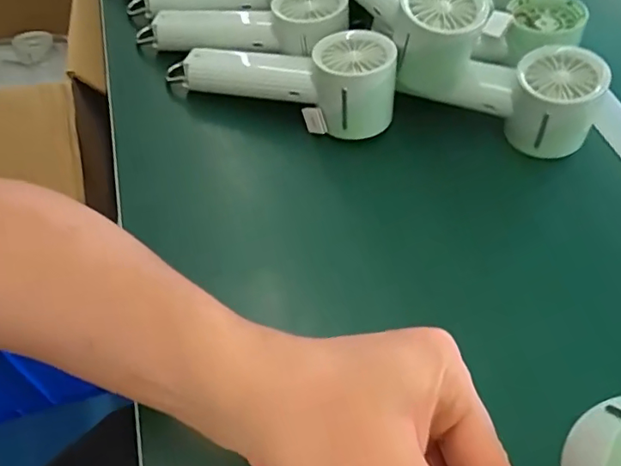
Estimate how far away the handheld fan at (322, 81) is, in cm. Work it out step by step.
Opposite edges: (168, 84), (396, 84)
Physical size ~ 18.1 cm
Apparent size = 396 - 168 = 228 px
Focal length ~ 540 px
Depth = focal length * physical size / apparent size = 540 * 18.1 / 228 = 42.9 cm
